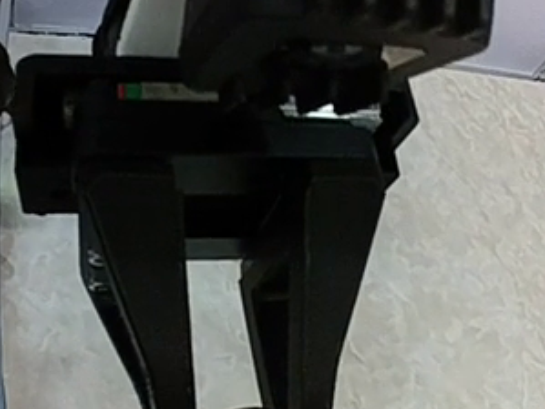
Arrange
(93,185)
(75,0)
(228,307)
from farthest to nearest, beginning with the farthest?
(75,0)
(228,307)
(93,185)

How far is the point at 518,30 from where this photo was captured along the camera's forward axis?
75.6 centimetres

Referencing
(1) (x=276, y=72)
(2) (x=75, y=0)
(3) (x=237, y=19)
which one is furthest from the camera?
(2) (x=75, y=0)

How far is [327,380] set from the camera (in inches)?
5.28

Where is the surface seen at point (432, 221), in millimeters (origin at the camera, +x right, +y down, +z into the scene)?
(152, 17, 578)

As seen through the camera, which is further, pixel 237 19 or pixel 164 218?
pixel 164 218

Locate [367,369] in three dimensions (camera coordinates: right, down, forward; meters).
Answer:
(0.074, 0.130, 0.475)

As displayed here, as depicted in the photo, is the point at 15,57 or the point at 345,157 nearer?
the point at 345,157

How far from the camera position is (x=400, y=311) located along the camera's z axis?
0.514m

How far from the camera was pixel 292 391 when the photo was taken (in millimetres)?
135

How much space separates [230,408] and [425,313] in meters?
0.195

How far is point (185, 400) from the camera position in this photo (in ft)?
0.410

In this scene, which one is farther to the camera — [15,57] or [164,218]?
[15,57]

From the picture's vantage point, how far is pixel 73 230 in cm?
45.1

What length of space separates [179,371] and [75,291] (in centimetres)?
32.7

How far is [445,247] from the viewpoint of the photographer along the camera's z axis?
22.31 inches

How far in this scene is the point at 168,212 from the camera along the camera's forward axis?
0.127m

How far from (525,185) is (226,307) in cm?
38.3

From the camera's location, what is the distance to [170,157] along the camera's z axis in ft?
0.425

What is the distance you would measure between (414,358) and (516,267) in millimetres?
169

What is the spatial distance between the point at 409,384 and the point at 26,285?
30.4cm

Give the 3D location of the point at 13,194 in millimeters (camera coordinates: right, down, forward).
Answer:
(-197, -7, 447)

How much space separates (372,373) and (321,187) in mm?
372
